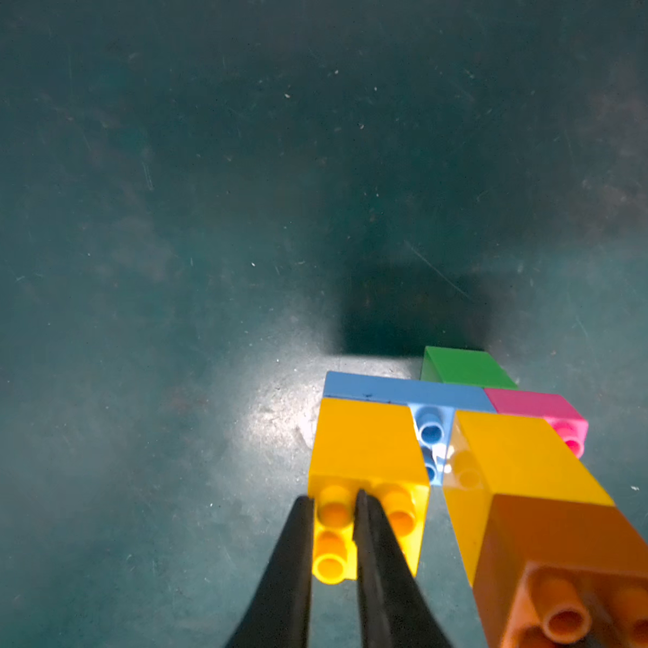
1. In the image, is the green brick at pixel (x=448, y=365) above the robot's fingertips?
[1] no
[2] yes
2
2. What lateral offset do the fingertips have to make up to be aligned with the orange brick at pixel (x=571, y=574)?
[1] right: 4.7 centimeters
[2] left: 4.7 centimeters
1
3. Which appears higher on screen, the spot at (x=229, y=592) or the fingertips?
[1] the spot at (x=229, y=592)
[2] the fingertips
2
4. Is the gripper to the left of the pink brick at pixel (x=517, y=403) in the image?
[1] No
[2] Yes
2
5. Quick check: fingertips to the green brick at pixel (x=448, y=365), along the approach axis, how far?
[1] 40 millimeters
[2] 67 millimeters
2
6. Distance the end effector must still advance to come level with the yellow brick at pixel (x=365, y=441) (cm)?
1.5 centimeters
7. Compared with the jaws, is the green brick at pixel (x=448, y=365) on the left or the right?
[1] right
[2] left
1
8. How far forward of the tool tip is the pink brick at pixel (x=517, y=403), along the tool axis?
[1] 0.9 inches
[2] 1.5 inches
2
